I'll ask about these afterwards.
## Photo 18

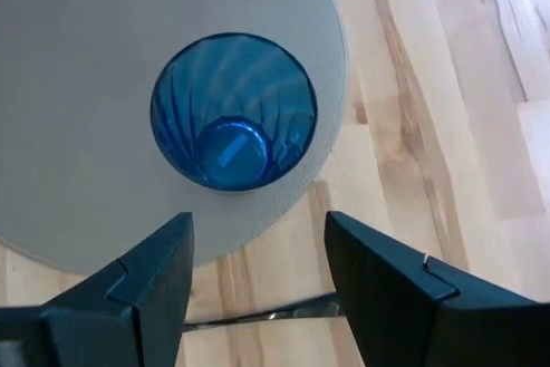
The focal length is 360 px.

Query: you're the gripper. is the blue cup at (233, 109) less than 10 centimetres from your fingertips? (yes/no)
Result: No.
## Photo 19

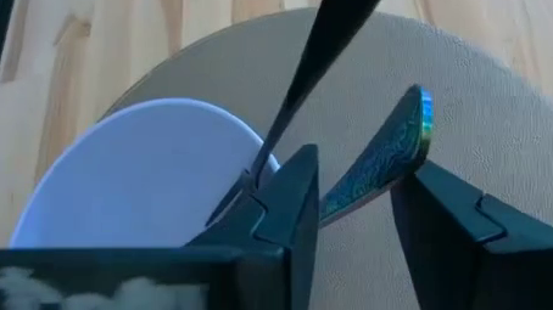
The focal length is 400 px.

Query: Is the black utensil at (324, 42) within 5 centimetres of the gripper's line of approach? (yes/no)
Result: Yes.
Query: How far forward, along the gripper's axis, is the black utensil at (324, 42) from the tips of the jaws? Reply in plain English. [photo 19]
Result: Counting only the direction the gripper points, the black utensil at (324, 42) is ahead of the jaw tips by 2.0 centimetres.
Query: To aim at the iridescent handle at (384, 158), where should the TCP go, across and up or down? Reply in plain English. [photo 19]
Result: To face the iridescent handle at (384, 158) head-on, the hand should translate 0.3 centimetres right and 1.3 centimetres up.
